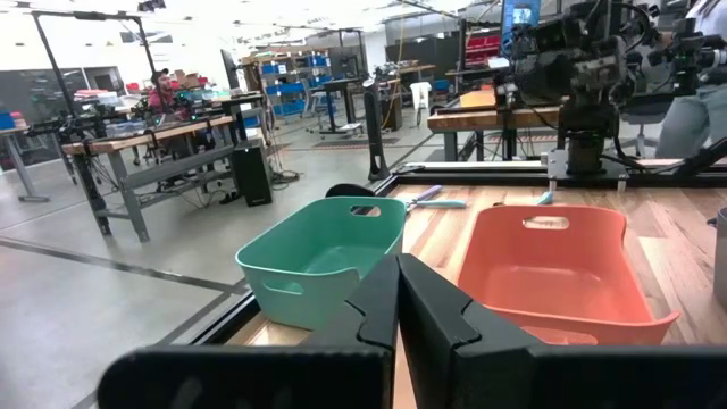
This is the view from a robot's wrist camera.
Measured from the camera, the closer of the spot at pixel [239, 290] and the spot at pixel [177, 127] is the spot at pixel [239, 290].
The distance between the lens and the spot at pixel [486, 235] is 44.4 cm.
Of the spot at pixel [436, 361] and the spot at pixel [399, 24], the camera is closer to the spot at pixel [436, 361].
